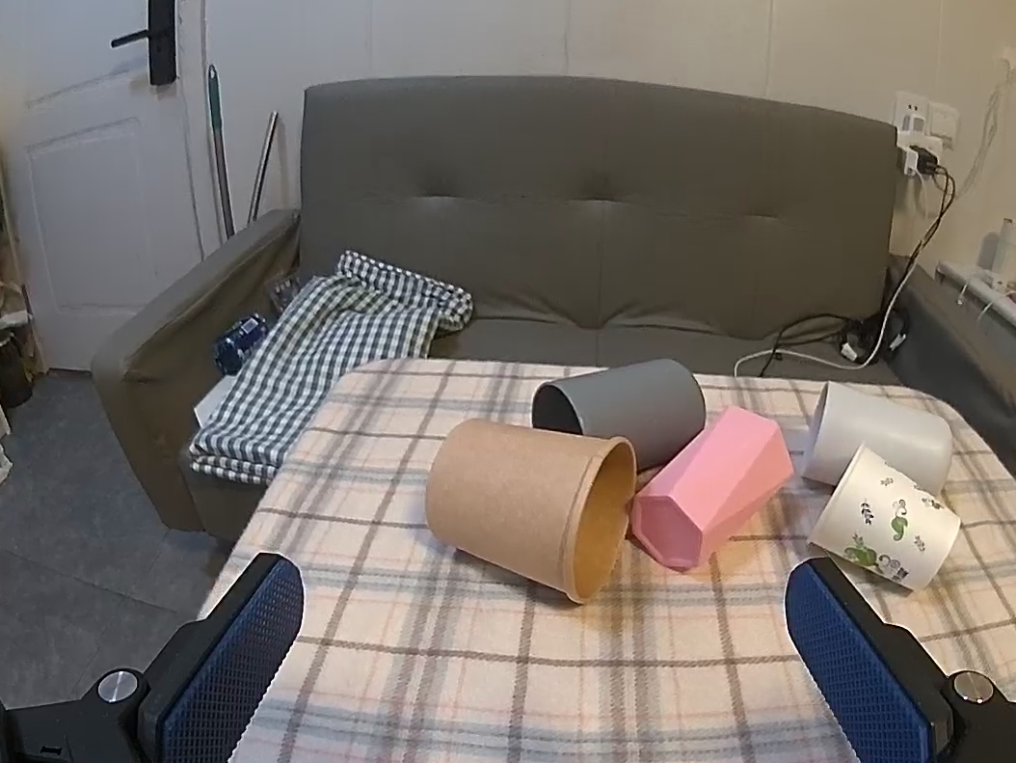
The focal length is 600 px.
> Which sits closer to the camera, the brown paper cup near column 528, row 500 or the checked cloth near column 352, row 317, in this frame?
It's the brown paper cup.
> Can you estimate how wide the brown paper cup near column 528, row 500 actually is in cm? No need to be exact.
About 7 cm.
> Next, the distance between the checked cloth near column 352, row 317 and the grey cup near column 652, row 404. Measure in cm. No need to be exact.
Around 69 cm, point to point.
